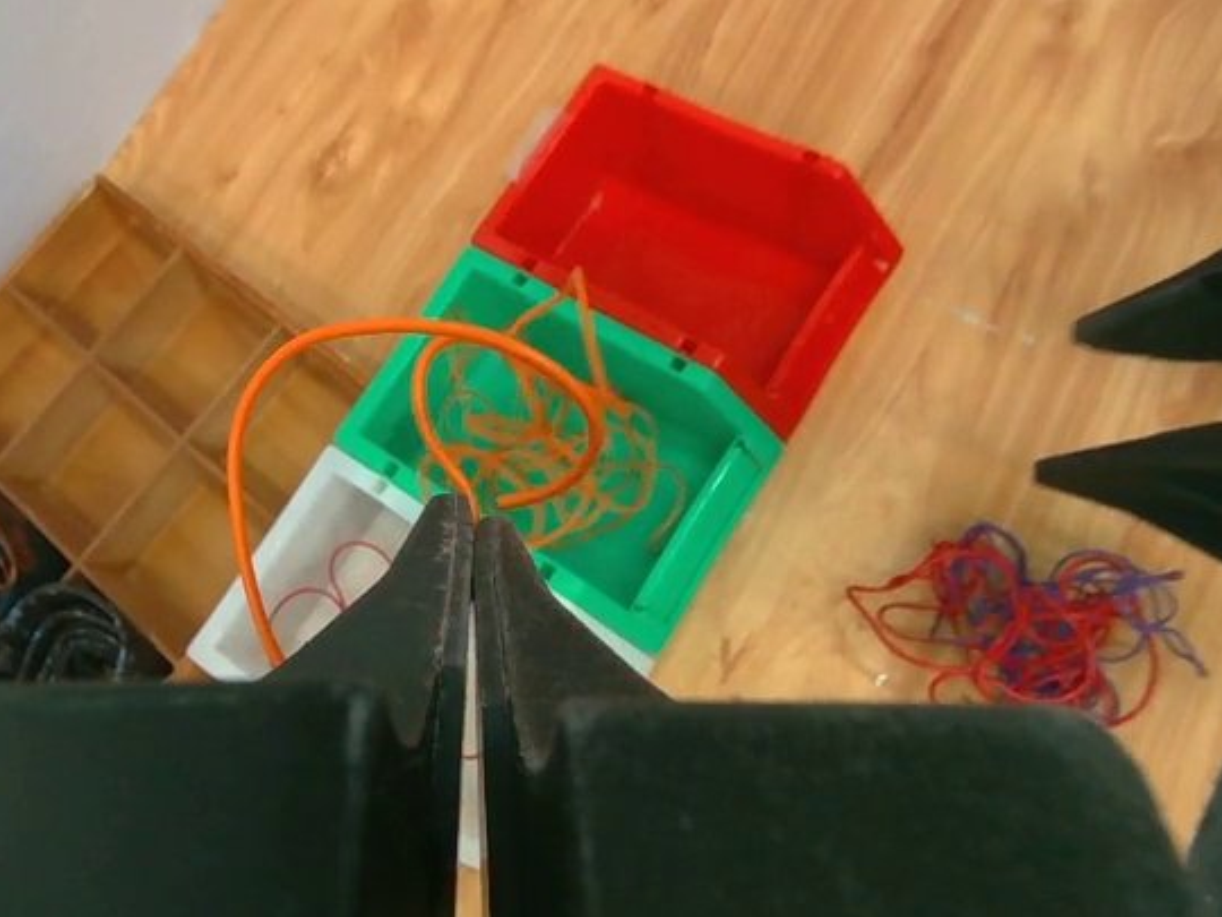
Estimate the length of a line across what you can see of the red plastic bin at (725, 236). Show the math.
True size ≈ 18.1 cm
Opposite edges: (548, 134), (852, 327)
Apparent size = √((852 - 548)² + (327 - 134)²) = 360 px
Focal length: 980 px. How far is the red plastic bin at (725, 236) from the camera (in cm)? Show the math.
Depth = focal length · true size / apparent size = 980 · 18.1 / 360 = 49.3 cm
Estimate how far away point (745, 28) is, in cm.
58.6
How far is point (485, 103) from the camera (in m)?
0.610
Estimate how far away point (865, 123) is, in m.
0.550
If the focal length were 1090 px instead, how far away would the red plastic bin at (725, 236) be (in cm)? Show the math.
Depth = focal length · true size / apparent size = 1090 · 18.1 / 360 = 54.8 cm
